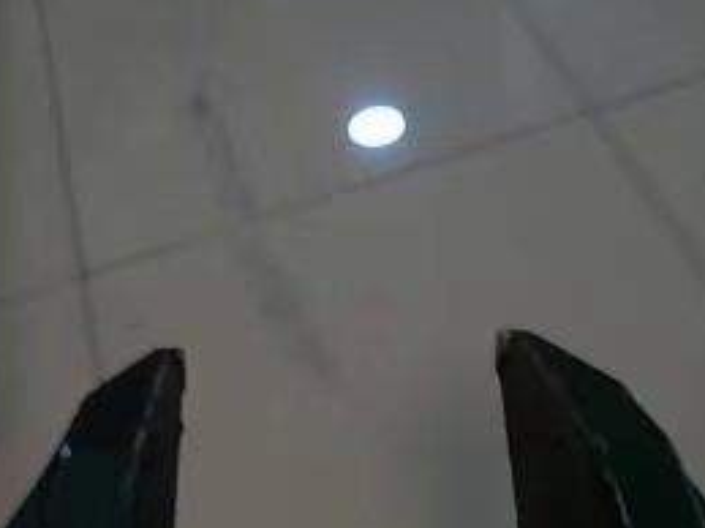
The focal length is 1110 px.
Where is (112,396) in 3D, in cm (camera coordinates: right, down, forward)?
(-2.1, 1.2, 9.7)

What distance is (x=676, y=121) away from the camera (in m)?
1.168

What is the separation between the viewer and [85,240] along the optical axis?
120.5 centimetres

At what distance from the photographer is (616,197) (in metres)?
1.118

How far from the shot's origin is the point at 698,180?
1113mm

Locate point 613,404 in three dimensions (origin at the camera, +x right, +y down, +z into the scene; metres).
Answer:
(0.021, 0.012, 0.095)

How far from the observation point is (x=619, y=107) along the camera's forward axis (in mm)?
1197

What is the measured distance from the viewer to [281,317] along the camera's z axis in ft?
3.584

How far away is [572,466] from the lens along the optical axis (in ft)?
0.302

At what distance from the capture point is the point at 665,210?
109.9cm

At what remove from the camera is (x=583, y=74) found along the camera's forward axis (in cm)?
123.6
